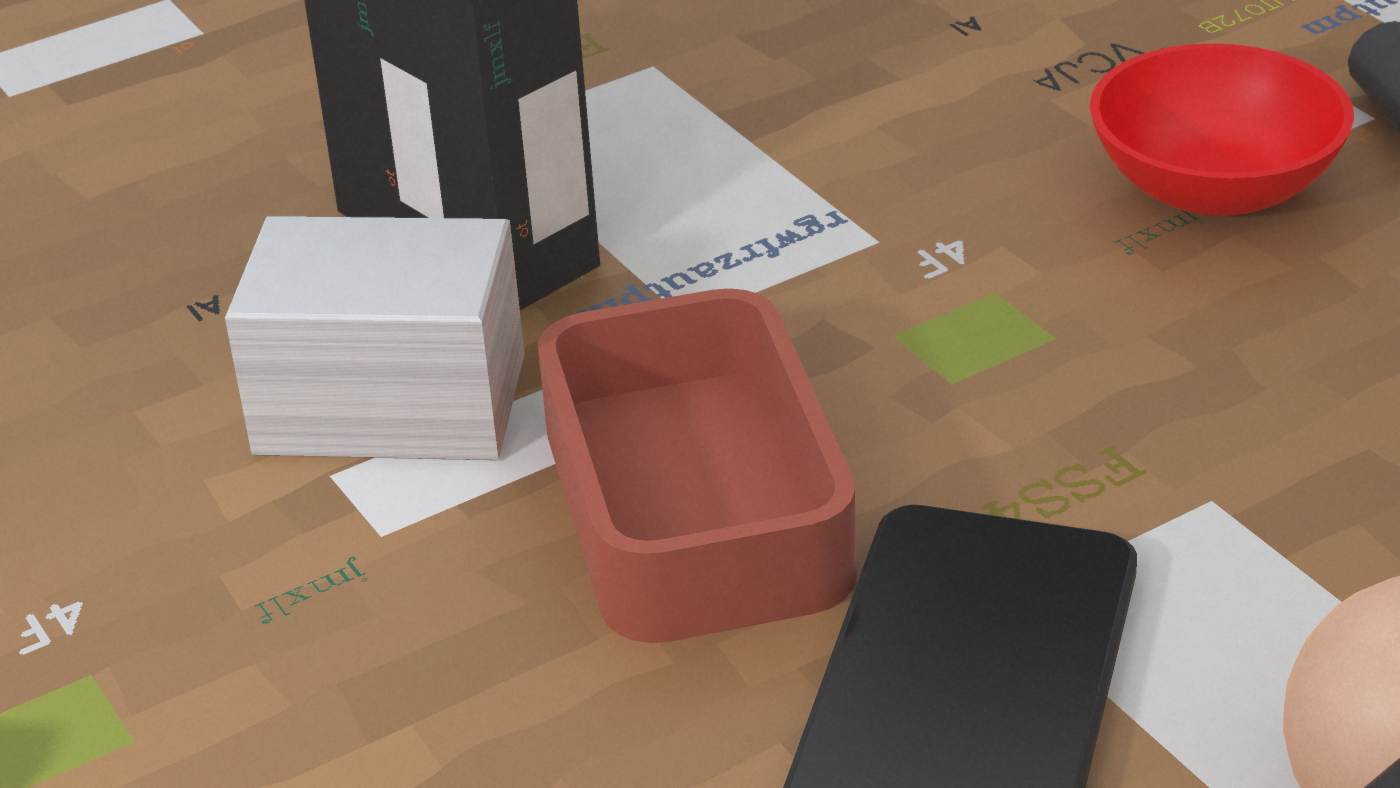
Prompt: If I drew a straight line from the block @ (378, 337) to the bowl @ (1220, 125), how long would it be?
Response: 29.5cm

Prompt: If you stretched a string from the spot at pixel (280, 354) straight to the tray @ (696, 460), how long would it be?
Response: 11.7cm

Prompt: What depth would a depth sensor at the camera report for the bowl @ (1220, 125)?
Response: 83.7cm

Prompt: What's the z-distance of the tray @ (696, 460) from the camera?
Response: 71.9cm

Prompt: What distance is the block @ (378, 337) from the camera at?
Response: 70.4cm

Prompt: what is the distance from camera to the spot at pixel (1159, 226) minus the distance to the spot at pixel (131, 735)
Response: 15.7cm

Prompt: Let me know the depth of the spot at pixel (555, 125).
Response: 76.1cm

